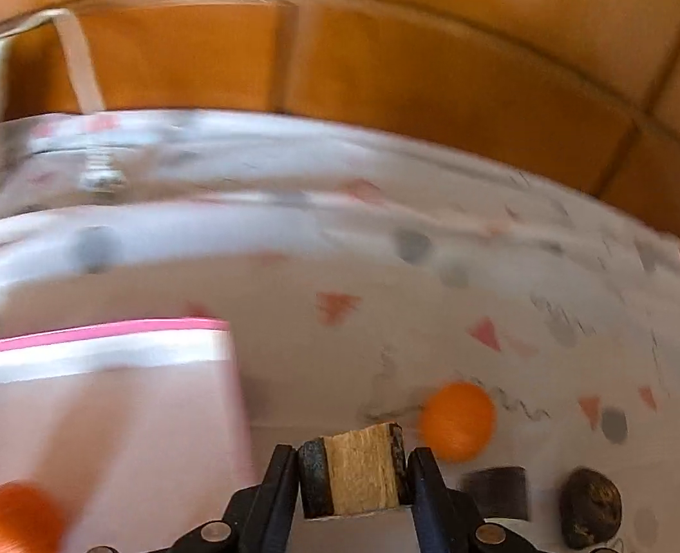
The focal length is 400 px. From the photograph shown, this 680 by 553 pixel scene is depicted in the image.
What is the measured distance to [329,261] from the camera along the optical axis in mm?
271

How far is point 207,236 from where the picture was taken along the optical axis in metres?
0.250

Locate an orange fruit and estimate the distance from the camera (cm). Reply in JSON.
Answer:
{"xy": [459, 420], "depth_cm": 17.1}

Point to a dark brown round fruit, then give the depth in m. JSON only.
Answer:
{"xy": [591, 507], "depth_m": 0.154}

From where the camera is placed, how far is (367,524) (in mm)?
153

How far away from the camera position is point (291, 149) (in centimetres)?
34.0

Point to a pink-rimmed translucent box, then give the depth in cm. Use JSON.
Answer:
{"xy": [84, 394], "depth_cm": 16.4}

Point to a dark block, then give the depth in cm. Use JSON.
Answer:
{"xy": [500, 491], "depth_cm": 14.6}

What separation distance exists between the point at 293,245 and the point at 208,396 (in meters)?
0.124

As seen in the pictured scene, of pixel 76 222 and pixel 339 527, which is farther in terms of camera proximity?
pixel 76 222

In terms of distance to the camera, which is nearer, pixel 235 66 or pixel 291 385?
pixel 291 385

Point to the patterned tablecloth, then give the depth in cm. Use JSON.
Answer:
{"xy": [483, 278], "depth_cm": 29.5}

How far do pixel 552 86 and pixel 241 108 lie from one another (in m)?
0.317

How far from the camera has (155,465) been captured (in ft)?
0.487

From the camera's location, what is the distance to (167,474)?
0.147 m

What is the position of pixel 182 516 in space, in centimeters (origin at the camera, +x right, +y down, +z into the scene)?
(-6.9, 9.8, 13.5)

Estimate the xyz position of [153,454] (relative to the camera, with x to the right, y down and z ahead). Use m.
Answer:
(-0.086, 0.077, 0.152)

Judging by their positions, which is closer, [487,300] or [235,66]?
[487,300]

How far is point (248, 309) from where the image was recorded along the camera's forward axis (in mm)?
229

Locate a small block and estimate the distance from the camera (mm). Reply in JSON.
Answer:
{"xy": [355, 472], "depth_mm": 99}

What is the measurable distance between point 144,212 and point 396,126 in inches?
10.31

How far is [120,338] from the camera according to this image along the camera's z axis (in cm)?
17.0

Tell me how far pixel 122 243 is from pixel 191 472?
0.154 m
